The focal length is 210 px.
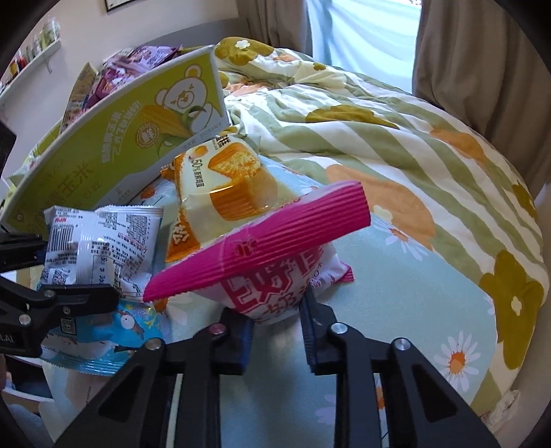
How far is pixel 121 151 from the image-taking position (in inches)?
6.11

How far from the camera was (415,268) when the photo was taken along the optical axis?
0.467ft

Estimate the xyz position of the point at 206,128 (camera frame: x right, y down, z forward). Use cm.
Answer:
(-8.6, -13.1, 22.8)

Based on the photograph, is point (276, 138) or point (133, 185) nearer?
point (133, 185)

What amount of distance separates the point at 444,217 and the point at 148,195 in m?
0.55

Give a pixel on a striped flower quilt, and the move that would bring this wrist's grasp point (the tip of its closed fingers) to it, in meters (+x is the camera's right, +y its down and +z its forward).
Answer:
(378, 120), offset (0.323, -0.399, 0.413)

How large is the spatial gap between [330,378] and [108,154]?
0.26 meters

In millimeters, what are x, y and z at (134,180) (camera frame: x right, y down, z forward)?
(-157, -60, 190)

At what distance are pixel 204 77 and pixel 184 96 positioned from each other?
0.106 feet

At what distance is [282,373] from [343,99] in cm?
86.4

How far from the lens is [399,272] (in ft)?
0.47

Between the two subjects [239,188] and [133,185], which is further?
[133,185]

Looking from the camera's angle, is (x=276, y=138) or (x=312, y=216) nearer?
(x=312, y=216)

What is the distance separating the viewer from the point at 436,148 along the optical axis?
0.42m

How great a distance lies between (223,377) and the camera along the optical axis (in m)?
0.11

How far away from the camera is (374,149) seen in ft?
1.49

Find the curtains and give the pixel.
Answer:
[475, 51]

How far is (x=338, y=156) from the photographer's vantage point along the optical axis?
46.6 centimetres

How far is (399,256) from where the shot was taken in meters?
0.15
